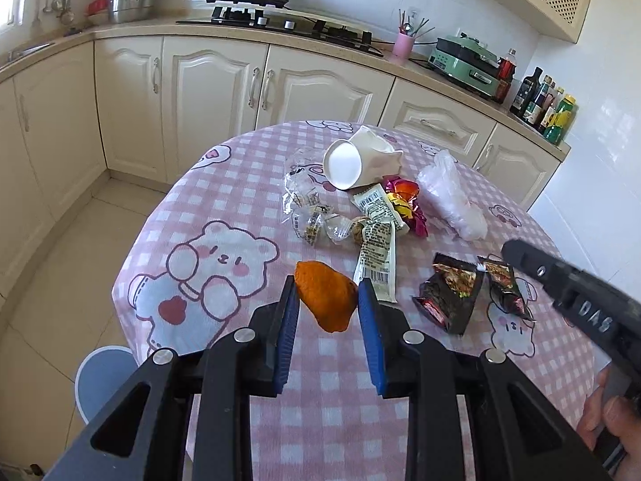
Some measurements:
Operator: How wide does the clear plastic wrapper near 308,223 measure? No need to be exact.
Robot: About 29 mm.
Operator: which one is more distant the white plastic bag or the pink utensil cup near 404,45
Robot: The pink utensil cup.
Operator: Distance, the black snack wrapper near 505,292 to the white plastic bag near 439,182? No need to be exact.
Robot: About 141 mm.
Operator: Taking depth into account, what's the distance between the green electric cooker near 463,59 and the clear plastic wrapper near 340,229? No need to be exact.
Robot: About 958 mm.
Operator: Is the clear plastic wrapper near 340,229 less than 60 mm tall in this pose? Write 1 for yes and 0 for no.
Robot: 1
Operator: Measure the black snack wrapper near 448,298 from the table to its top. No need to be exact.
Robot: About 18 mm.
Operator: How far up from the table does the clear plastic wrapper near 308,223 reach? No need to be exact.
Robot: About 25 mm.
